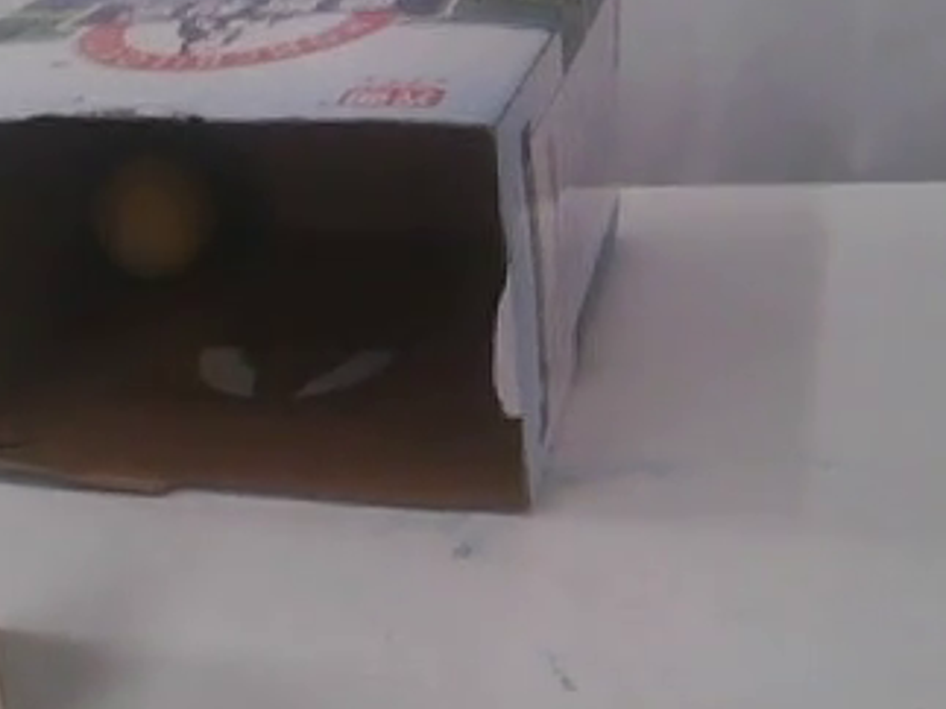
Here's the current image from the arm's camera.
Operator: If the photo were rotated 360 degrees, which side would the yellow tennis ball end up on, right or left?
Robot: Left
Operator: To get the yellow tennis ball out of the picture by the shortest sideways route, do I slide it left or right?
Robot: Left
